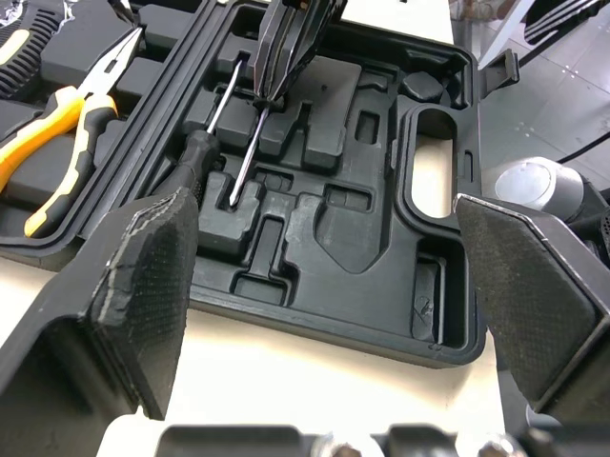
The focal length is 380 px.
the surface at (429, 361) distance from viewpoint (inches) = 7
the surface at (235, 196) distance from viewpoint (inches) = 8
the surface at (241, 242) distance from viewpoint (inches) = 8
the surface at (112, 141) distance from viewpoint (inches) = 8
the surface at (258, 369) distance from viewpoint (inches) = 7
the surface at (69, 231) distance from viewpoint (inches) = 7
